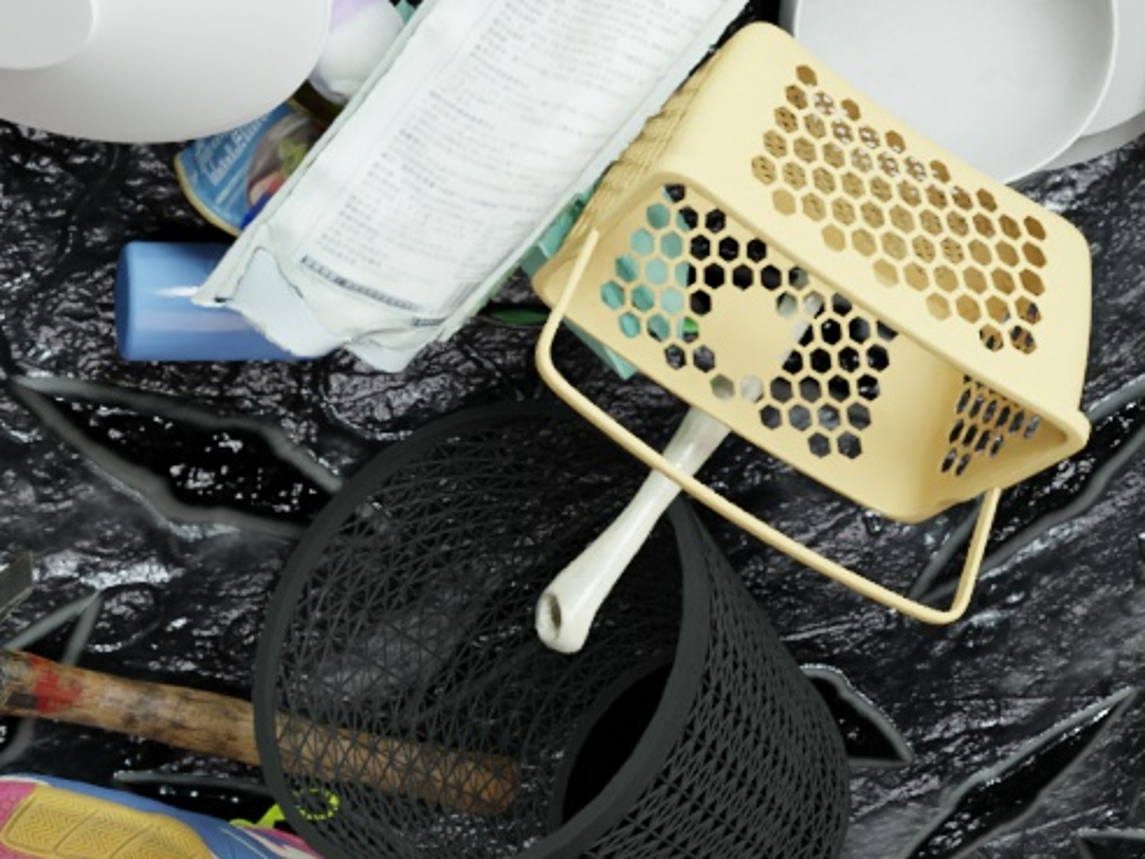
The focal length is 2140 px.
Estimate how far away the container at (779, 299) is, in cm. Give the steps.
Opposite edges: (546, 641), (1083, 239)
Real size parallel to the image plane ≈ 24.7 cm
Apparent size = sqrt((1083 - 546)^2 + (641 - 239)^2) = 671 px
Distance from the camera = focal length * real size / apparent size = 2140 * 24.7 / 671 = 78.8 cm
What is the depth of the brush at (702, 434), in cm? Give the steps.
Opposite edges: (535, 599), (971, 599)
Real size parallel to the image plane ≈ 18.2 cm
Apparent size = 971 - 535 = 436 px
Distance from the camera = focal length * real size / apparent size = 2140 * 18.2 / 436 = 89.3 cm
